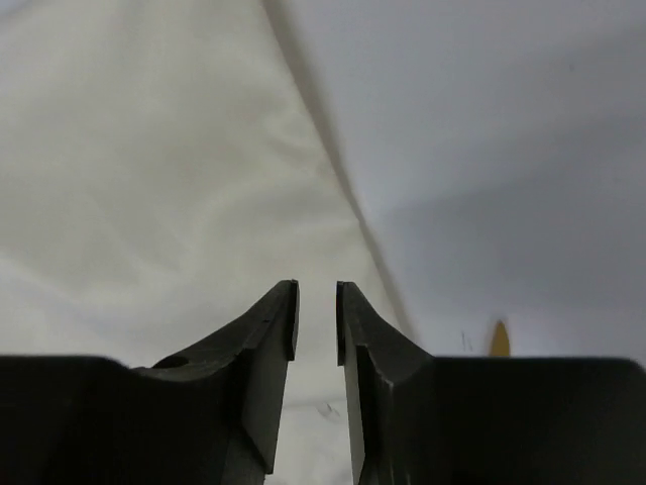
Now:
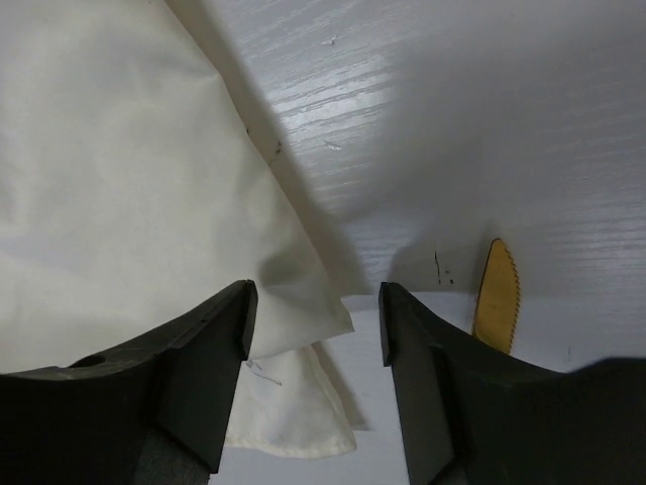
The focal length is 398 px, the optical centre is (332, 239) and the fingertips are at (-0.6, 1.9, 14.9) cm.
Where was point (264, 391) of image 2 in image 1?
[334, 438]
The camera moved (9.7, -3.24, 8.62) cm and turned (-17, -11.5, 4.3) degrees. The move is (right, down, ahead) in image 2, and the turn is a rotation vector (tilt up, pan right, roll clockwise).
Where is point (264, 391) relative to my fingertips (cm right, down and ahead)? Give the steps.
In image 1: (334, 438)
Lens distortion: small
Corrected for the turn = (334, 438) rotated by (17, 11.5, -4.3) degrees = (421, 305)
Disparity in x = 421 - 264 = 157 px
Pixels from centre = 421 - 332 = 89 px
Depth = (focal length · move right - pixels from centre · move ahead) / disparity = (398 · 9.7 - 89 · 8.62) / 157 = (3860.6 - 767.18) / 157 = 3093.42 / 157 = 19.7 cm
Right of the camera = (x - centre x) · depth / focal length = (264 - 332) · 19.7 / 398 = -3.4 cm
Down from the camera = (y - centre y) · depth / focal length = (391 - 239) · 19.7 / 398 = 7.5 cm
Offset = (right, down, depth) - fingertips = (-3.4, 7.5, 19.7) - (-0.6, 1.9, 14.9) = (-2.8, 5.6, 4.8) cm
Between the fingers? no
